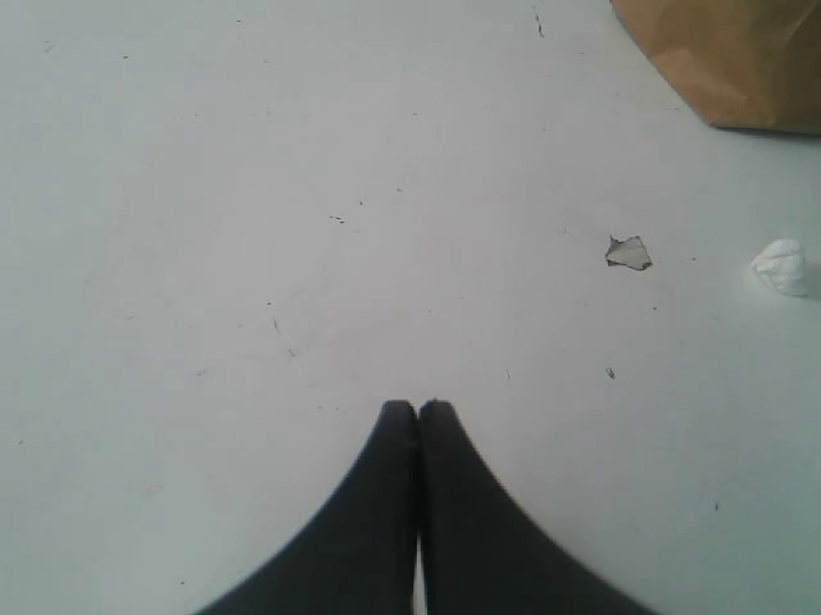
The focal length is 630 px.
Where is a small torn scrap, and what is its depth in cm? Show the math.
Position in the image: (629, 253)
Edge pixels: (608, 248), (648, 255)
Apparent size = √((648 − 608)² + (255 − 248)²) = 41 px
Actual size ≈ 1.9 cm
Distance = focal length × actual size ÷ apparent size = 630 × 1.9 ÷ 41 = 29.2 cm
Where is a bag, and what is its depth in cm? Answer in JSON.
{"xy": [739, 58], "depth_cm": 33.9}
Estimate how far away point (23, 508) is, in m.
0.22
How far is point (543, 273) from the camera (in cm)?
28.9
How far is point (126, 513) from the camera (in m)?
0.22
